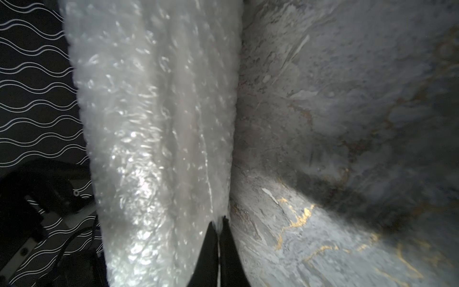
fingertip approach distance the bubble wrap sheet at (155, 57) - 0.6 inches
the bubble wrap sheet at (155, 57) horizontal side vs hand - Left
